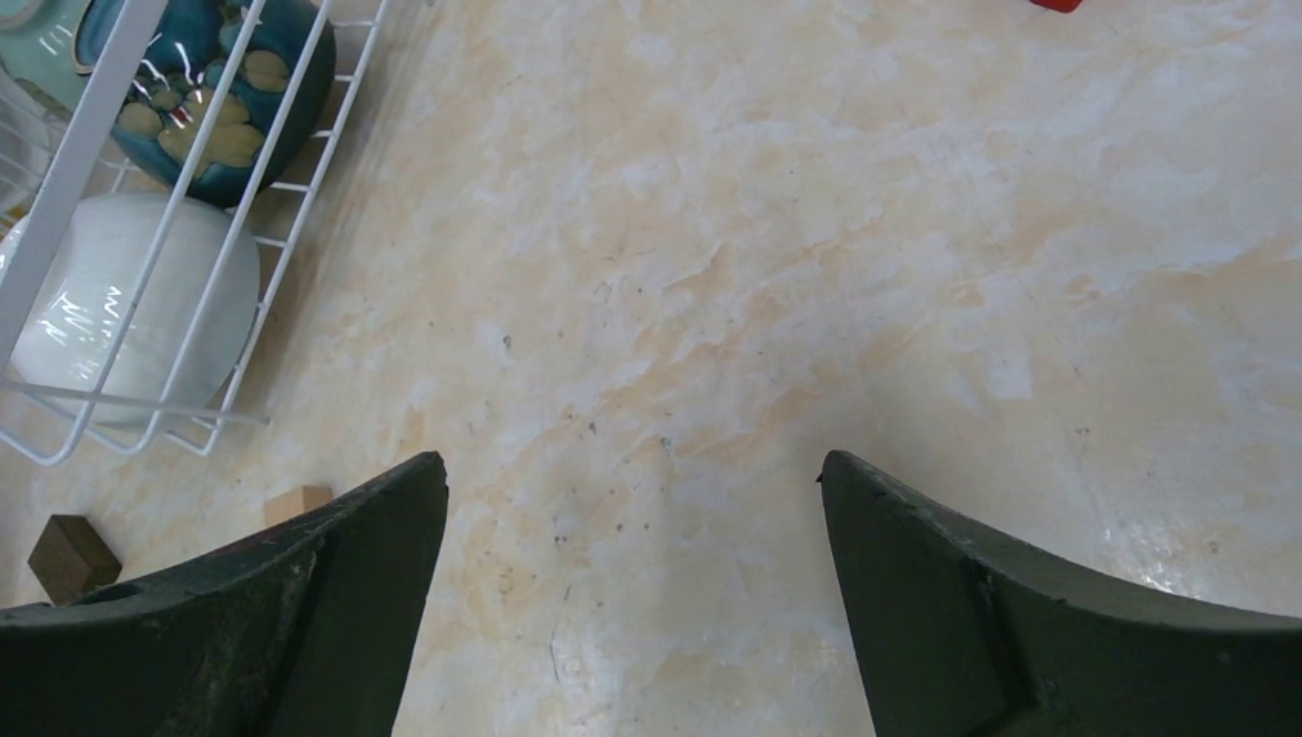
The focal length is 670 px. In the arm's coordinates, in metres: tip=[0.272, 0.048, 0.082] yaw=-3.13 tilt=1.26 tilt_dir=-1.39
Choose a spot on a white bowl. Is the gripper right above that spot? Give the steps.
White bowl: at (60, 352)
Going straight down, the gripper lands at: (740, 506)
Error right in the image ≈ -0.256 m
Error up in the image ≈ 0.067 m
Image right, in the arm's axes = (cos(yaw), sin(yaw)) = (cos(-3.13), sin(-3.13)) = (-1.000, -0.012)
Image up, in the arm's axes = (-sin(yaw), cos(yaw)) = (0.012, -1.000)
Move = error right * image right + error up * image up = -0.256 * (-1.000, -0.012) + 0.067 * (0.012, -1.000) = (0.257, -0.064) m
Target = tip + move = (0.272, 0.048) + (0.257, -0.064) = (0.529, -0.016) m
Length of the move = sqrt(0.257^2 + (-0.064)^2) = 0.265 m
Lined up (within 0.02 m)? 0.265 >= 0.02, so no
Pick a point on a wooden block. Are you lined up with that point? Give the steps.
Wooden block: at (74, 564)
Going straight down, the gripper lands at: (740, 506)
Error right in the image ≈ -0.356 m
Error up in the image ≈ -0.009 m
Image right, in the arm's axes = (cos(yaw), sin(yaw)) = (cos(-3.13), sin(-3.13)) = (-1.000, -0.012)
Image up, in the arm's axes = (-sin(yaw), cos(yaw)) = (0.012, -1.000)
Move = error right * image right + error up * image up = -0.356 * (-1.000, -0.012) + (-0.009) * (0.012, -1.000) = (0.356, 0.013) m
Target = tip + move = (0.272, 0.048) + (0.356, 0.013) = (0.628, 0.061) m
Length of the move = sqrt(0.356^2 + 0.013^2) = 0.356 m
Lined up (within 0.02 m)? 0.356 >= 0.02, so no
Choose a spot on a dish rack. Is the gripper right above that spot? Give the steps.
Dish rack: at (83, 160)
Going straight down, the gripper lands at: (740, 506)
Error right in the image ≈ -0.189 m
Error up in the image ≈ 0.114 m
Image right, in the arm's axes = (cos(yaw), sin(yaw)) = (cos(-3.13), sin(-3.13)) = (-1.000, -0.012)
Image up, in the arm's axes = (-sin(yaw), cos(yaw)) = (0.012, -1.000)
Move = error right * image right + error up * image up = -0.189 * (-1.000, -0.012) + 0.114 * (0.012, -1.000) = (0.190, -0.112) m
Target = tip + move = (0.272, 0.048) + (0.190, -0.112) = (0.462, -0.064) m
Length of the move = sqrt(0.190^2 + (-0.112)^2) = 0.221 m
Lined up (within 0.02 m)? 0.221 >= 0.02, so no
